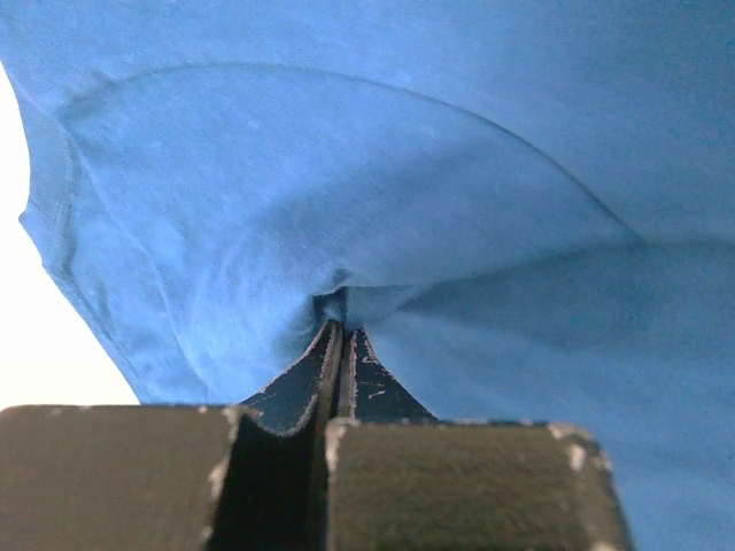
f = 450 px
**Question:** Range to the point at (x=540, y=296)?
A: 29.2cm B: 14.6cm
**Answer:** B

**Question:** Report the depth value at the point at (x=603, y=195).
A: 20.5cm B: 12.2cm C: 7.3cm D: 4.3cm
**Answer:** B

**Question:** depth of the point at (x=280, y=522)
A: 2.6cm B: 5.5cm
**Answer:** B

**Question:** How much distance separates the camera from the point at (x=727, y=377)?
A: 25.2cm B: 7.7cm C: 45.7cm D: 13.9cm
**Answer:** D

**Question:** Give me the depth of the point at (x=481, y=212).
A: 6.6cm B: 3.3cm C: 1.6cm D: 13.4cm
**Answer:** D

**Question:** Say the depth of the point at (x=339, y=218).
A: 8.7cm B: 14.9cm
**Answer:** B

